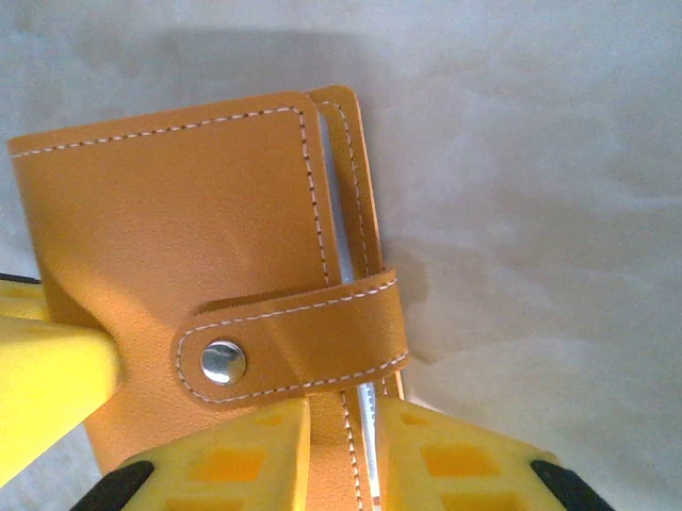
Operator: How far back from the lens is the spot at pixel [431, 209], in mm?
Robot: 91 millimeters
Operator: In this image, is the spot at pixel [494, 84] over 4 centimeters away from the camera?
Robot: yes
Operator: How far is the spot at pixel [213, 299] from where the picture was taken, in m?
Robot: 0.090 meters
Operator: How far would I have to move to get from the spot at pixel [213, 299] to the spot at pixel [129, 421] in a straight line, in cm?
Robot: 4.0 centimeters
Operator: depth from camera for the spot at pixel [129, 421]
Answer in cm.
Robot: 10.1 centimeters
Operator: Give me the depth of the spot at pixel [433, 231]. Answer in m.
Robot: 0.092 meters
